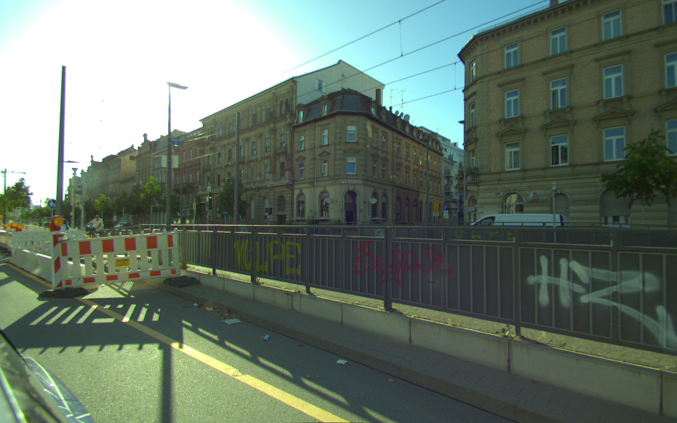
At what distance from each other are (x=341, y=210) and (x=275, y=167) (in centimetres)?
1330

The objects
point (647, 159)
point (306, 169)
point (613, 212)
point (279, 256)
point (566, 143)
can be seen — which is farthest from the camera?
point (306, 169)

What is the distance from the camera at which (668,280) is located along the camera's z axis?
2.44 meters

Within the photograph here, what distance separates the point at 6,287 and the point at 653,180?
95.2 feet

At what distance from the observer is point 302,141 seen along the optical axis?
1695 inches

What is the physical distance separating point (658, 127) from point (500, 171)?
29.0 ft

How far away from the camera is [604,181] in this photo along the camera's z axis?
19256mm

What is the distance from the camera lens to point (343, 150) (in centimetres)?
3806

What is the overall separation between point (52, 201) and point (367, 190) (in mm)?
27524

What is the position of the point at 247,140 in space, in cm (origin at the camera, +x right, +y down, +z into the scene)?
(-1248, -990, 5126)

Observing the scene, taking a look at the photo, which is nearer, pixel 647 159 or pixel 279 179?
pixel 647 159

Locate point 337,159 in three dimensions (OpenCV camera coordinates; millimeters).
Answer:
(462, -5309, 38163)

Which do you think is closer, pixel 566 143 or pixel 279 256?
pixel 279 256

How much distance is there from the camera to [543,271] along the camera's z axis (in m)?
2.97

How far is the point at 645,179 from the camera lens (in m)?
18.2

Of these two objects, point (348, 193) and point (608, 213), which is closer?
point (608, 213)

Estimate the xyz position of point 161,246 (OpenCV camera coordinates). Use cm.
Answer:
(-357, 73, 731)

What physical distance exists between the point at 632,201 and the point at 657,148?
131 inches

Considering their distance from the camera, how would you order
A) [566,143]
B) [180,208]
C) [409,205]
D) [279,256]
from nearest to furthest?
[279,256], [566,143], [409,205], [180,208]

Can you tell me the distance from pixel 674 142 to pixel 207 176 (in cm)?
5711

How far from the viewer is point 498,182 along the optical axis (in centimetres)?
2645

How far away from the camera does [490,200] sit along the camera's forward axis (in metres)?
26.8

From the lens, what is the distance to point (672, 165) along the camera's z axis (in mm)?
16651
